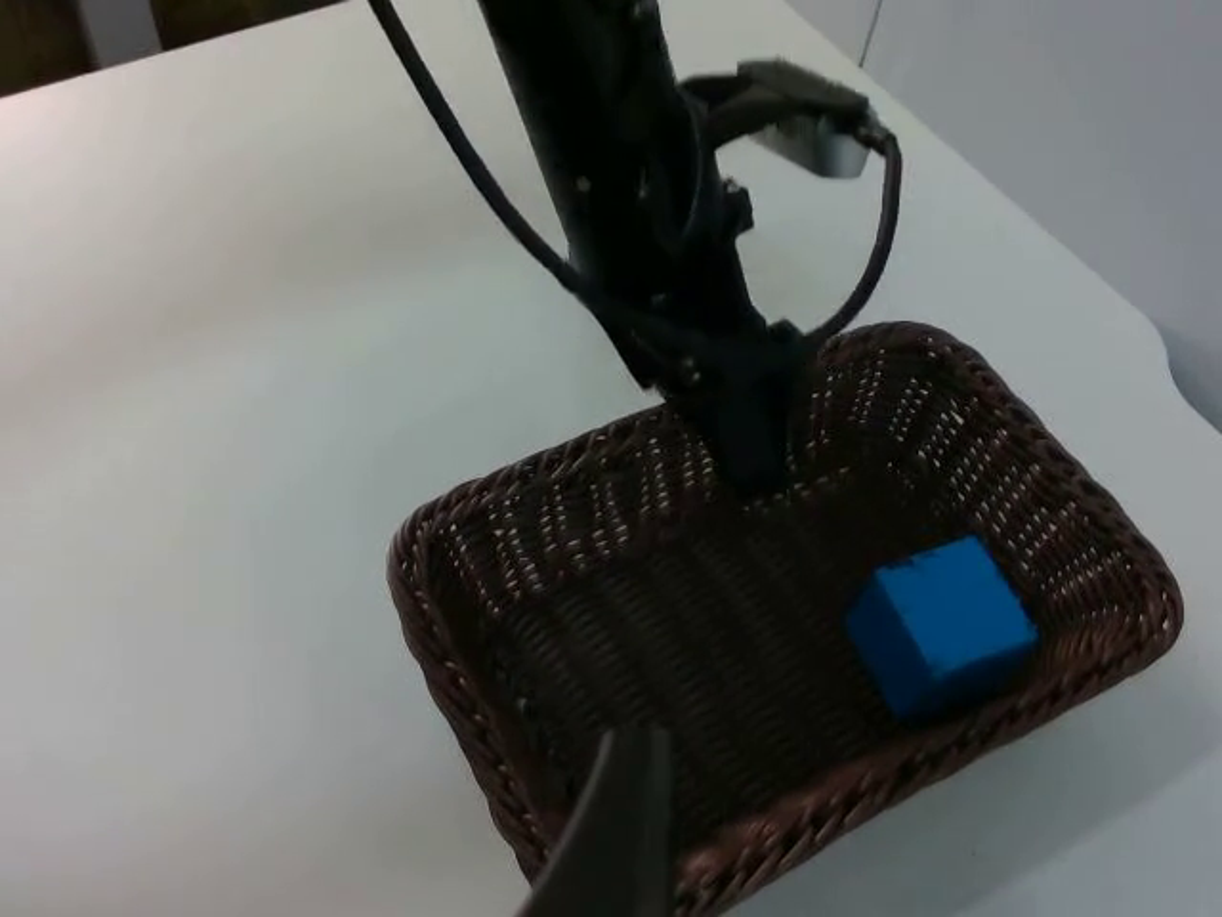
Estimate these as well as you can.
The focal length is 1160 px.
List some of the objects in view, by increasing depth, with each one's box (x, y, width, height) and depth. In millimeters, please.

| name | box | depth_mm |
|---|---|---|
| blue cube | [848, 537, 189, 181] | 466 |
| brown wicker basket | [390, 325, 792, 590] | 521 |

